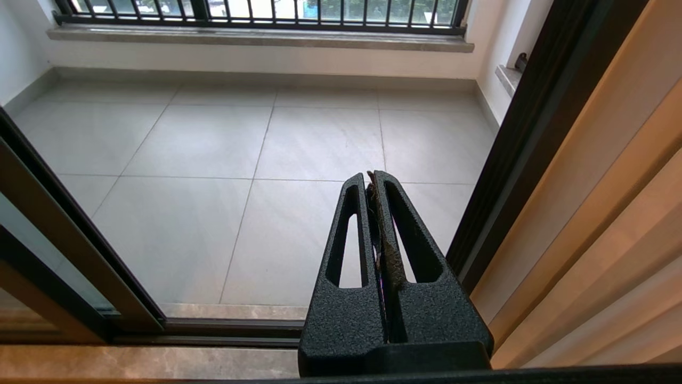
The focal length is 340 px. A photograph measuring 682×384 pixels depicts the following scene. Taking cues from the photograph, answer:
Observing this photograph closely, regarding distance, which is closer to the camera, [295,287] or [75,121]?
[295,287]

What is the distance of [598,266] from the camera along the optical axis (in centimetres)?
43.4

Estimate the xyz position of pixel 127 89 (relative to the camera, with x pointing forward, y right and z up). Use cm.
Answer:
(199.7, -126.8, 61.8)

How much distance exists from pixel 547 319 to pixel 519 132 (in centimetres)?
30.6

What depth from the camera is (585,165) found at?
40.4 cm

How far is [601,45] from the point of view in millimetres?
353

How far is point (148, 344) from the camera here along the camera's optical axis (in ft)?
3.269

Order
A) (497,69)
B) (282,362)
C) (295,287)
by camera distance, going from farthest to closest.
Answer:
(497,69) > (295,287) > (282,362)

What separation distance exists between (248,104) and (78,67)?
1.083m

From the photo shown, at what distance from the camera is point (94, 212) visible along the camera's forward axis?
1376 millimetres

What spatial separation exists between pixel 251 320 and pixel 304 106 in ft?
4.067

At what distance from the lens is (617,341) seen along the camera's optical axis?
42.7 centimetres

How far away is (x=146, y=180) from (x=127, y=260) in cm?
42.2

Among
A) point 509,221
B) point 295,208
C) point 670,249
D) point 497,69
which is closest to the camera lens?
point 670,249

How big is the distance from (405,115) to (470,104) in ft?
1.418

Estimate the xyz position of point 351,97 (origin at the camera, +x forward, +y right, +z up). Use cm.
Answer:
(201.9, 5.9, 57.3)

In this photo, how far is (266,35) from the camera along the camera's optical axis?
1.900 metres

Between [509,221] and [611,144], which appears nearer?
[611,144]

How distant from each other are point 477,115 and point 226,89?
1.480 metres

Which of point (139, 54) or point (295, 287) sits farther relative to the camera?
point (139, 54)

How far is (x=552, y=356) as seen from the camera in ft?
1.788

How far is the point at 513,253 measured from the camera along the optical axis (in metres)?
0.564

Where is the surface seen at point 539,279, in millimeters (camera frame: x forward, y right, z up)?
(528, 309, -134)
